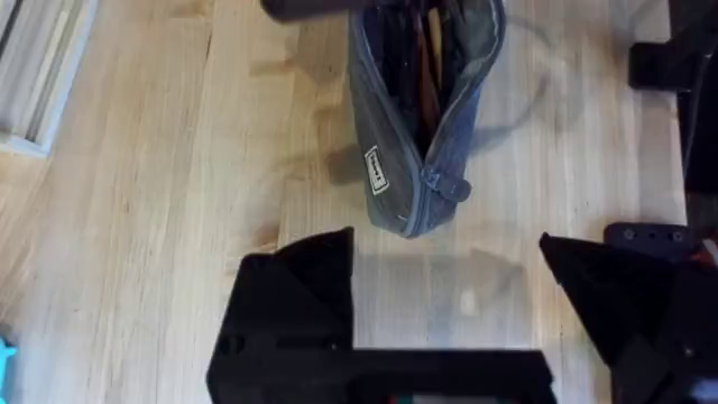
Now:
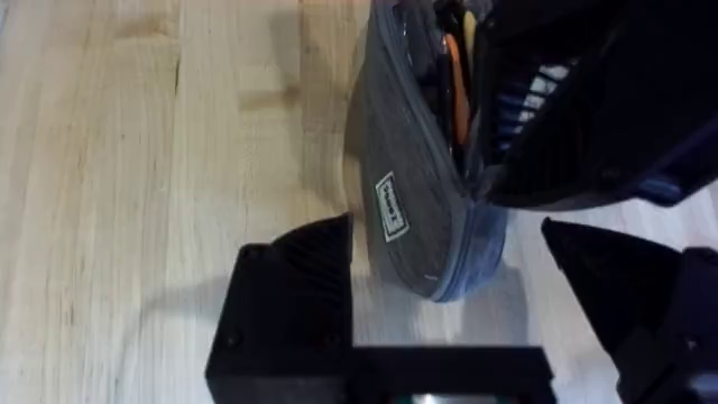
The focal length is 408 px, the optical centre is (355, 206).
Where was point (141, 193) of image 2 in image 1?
[177, 130]
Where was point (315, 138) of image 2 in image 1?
[302, 99]
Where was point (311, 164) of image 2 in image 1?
[296, 118]
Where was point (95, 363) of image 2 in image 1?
[139, 238]
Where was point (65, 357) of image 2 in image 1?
[122, 232]
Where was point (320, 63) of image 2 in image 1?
[314, 40]
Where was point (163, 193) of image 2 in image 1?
[190, 131]
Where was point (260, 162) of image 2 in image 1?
[259, 114]
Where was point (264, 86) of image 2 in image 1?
[269, 57]
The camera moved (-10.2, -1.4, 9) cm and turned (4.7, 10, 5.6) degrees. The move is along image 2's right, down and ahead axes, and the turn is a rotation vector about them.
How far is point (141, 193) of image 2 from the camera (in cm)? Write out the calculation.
Match in image 1: (177, 130)
Lens distortion: small
Corrected for the turn = (177, 130) rotated by (-4.7, -10, -5.6) degrees = (81, 181)
Shift in x = 81 - 141 = -60 px
Pixels from centre = 81 - 355 = -274 px
Depth = (focal length * move right - pixels from centre * move ahead) / shift = (408 * (-10.2) - (-274) * 9) / (-60) = (-4161.6 - (-2466)) / (-60) = -1695.6 / (-60) = 28.3 cm
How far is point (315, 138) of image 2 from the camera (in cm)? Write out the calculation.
Match in image 1: (302, 99)
Lens distortion: small
Corrected for the turn = (302, 99) rotated by (-4.7, -10, -5.6) degrees = (220, 140)
Shift in x = 220 - 315 = -95 px
Pixels from centre = 220 - 355 = -135 px
Depth = (focal length * move right - pixels from centre * move ahead) / shift = (408 * (-10.2) - (-135) * 9) / (-95) = (-4161.6 - (-1215)) / (-95) = -2946.6 / (-95) = 31.0 cm
